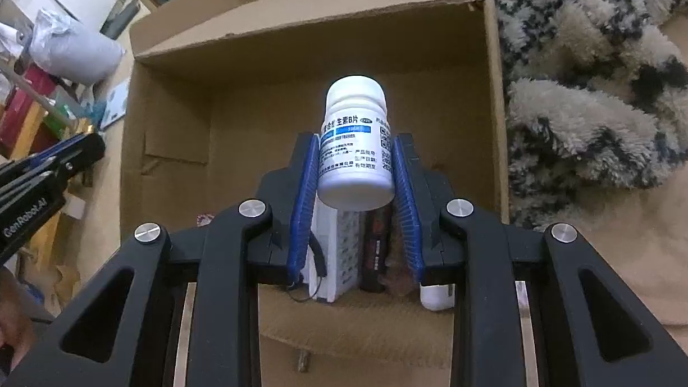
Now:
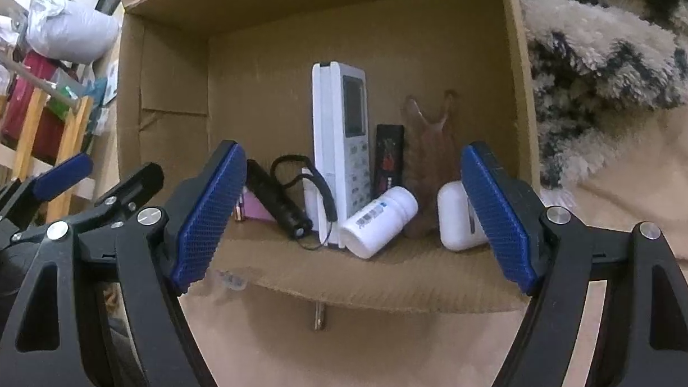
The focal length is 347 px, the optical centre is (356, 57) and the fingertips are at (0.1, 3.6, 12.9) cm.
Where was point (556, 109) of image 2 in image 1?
[538, 186]
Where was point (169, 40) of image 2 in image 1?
[175, 91]
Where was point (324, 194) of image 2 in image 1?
[316, 251]
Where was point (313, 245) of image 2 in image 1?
[302, 297]
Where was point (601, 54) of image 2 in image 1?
[582, 139]
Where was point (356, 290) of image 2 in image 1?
[339, 339]
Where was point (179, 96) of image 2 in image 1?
[181, 145]
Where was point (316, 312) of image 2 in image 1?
[300, 357]
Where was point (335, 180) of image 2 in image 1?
[327, 240]
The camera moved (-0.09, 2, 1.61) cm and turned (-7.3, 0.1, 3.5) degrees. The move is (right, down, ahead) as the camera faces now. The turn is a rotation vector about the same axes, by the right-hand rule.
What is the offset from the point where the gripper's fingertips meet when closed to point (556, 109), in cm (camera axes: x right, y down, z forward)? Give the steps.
In image 1: (538, 186)
Lens distortion: too large to triangulate
Depth by eye ≈ 19.3 cm
Right of the camera ≈ 12.7 cm
Down from the camera ≈ 3.3 cm
From the fingertips = (right, down, depth) − fingertips = (12.7, 3.3, 19.3) − (0.1, 3.6, 12.9) = (12.6, -0.3, 6.4) cm
Between the fingers? no
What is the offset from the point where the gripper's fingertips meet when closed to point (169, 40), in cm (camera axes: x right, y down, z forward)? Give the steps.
In image 1: (175, 91)
Lens distortion: too large to triangulate
Depth by eye ≈ 28.7 cm
Right of the camera ≈ -17.3 cm
Down from the camera ≈ -1.6 cm
From the fingertips = (right, down, depth) − fingertips = (-17.3, -1.6, 28.7) − (0.1, 3.6, 12.9) = (-17.4, -5.2, 15.8) cm
Between the fingers? no
